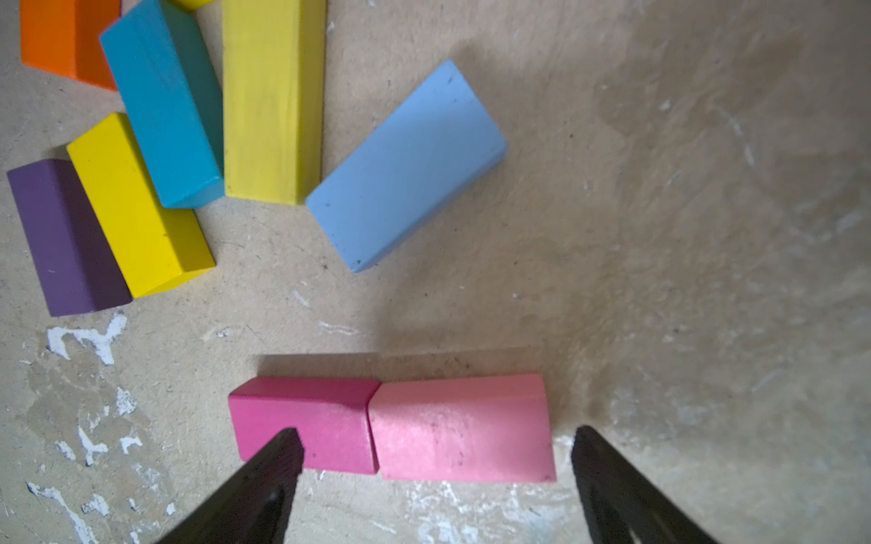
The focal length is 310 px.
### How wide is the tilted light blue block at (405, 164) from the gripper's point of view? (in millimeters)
30 millimeters

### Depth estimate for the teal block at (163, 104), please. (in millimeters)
107 millimeters

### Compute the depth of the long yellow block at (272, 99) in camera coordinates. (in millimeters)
99 millimeters

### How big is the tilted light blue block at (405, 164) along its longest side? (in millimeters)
60 millimeters

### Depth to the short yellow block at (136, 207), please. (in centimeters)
11.6 centimeters

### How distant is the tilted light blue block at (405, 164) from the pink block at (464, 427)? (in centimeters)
8.0 centimeters

